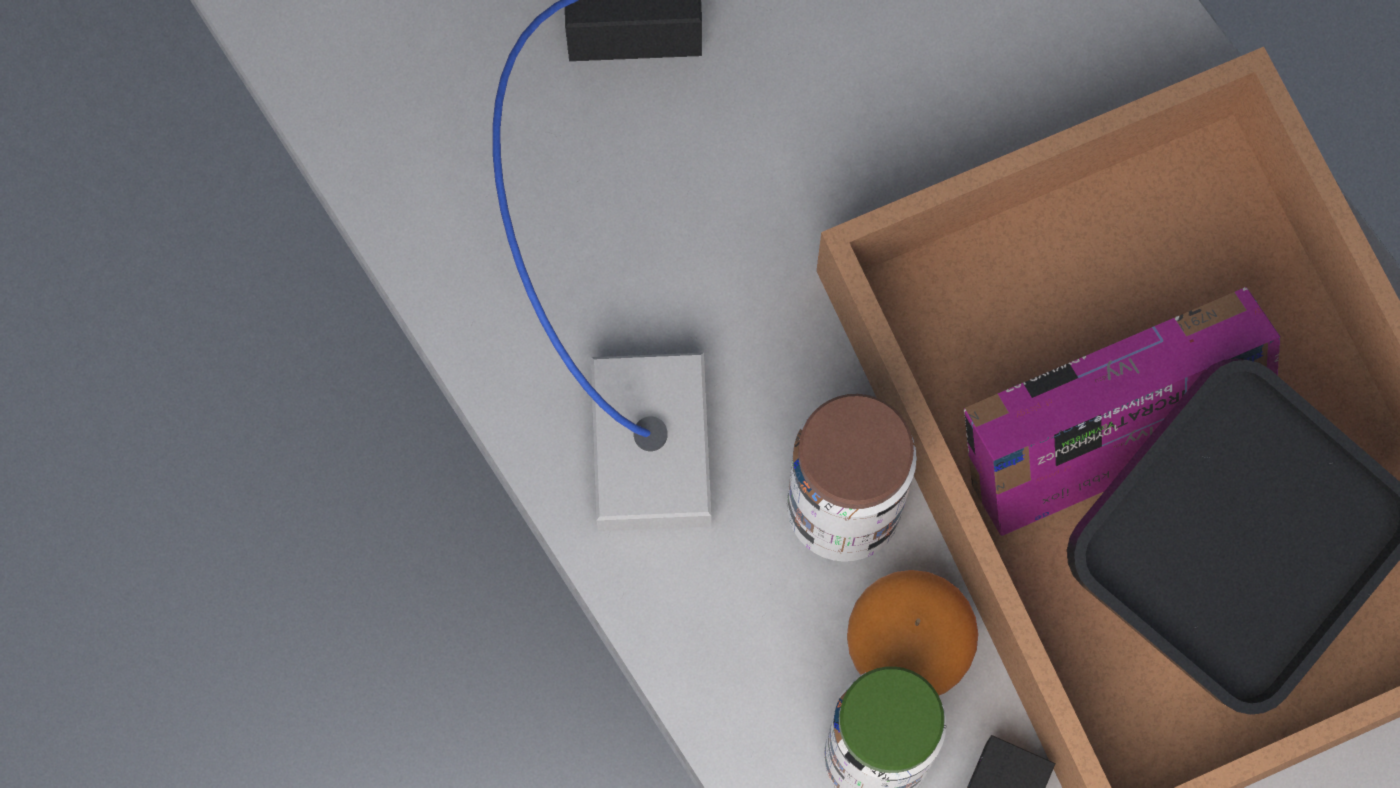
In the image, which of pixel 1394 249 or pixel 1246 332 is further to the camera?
pixel 1394 249

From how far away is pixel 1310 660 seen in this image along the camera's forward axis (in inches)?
63.71

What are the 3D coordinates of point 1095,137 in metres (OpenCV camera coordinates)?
(0.242, -0.157, 1.701)

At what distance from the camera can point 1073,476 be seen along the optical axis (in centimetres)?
167.2

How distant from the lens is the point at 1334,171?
8.408 ft

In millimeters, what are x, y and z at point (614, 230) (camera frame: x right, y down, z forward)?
(-54, -104, 1764)

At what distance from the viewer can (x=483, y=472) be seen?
2.485 metres

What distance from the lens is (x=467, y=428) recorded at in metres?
1.744

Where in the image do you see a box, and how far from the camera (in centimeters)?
(1100, 409), 163.1 centimeters

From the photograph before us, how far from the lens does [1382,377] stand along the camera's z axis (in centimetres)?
171.6

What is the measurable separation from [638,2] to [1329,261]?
18.06 inches

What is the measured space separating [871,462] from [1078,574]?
0.459 ft

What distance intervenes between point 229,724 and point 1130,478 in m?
1.080

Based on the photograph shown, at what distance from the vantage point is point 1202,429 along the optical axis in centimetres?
162.0

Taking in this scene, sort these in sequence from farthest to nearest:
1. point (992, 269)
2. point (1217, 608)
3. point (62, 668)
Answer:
point (62, 668) → point (992, 269) → point (1217, 608)

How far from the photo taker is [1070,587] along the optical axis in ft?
5.572

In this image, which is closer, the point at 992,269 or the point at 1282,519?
the point at 1282,519

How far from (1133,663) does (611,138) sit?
467 millimetres
